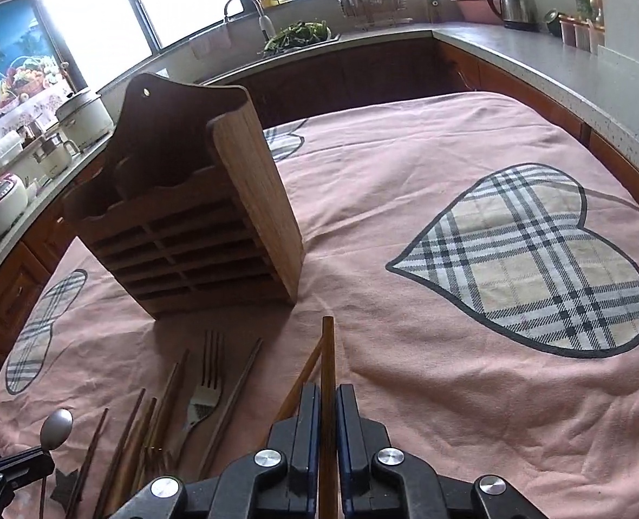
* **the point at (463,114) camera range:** 39.8 centimetres
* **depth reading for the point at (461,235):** 23.7 centimetres
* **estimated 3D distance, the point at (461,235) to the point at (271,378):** 17.1 centimetres
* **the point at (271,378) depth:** 19.6 centimetres
